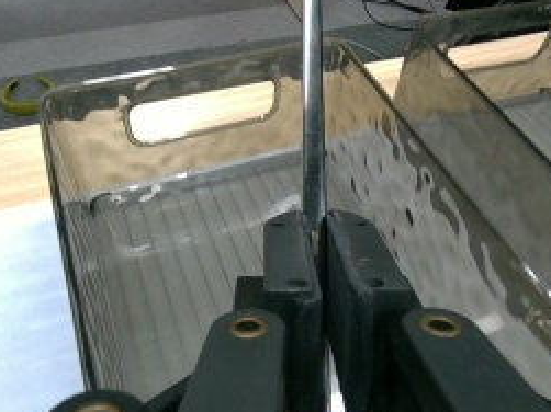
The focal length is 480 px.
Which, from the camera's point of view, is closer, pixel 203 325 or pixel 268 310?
pixel 268 310

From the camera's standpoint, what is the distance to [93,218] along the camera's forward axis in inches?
10.43

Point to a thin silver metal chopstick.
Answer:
[312,86]

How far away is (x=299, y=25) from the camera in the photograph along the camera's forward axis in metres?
1.736

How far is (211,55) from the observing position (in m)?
1.578

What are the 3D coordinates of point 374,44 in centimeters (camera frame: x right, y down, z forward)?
(34.6, -56.3, 167.7)

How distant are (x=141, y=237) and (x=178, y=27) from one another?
5.176 feet

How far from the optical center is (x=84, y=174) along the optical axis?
259mm

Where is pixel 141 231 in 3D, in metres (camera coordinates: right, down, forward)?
(-0.073, 0.014, 0.262)

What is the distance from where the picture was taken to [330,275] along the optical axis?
90mm

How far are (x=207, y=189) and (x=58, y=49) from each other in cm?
151.3

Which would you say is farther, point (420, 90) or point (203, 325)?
point (420, 90)

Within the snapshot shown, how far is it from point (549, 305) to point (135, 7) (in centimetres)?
185.6

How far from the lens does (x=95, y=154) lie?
0.255 meters

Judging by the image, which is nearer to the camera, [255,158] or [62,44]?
[255,158]

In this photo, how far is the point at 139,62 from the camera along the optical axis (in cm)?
152.7

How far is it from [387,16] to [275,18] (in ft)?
1.396

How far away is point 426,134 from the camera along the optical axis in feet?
0.943
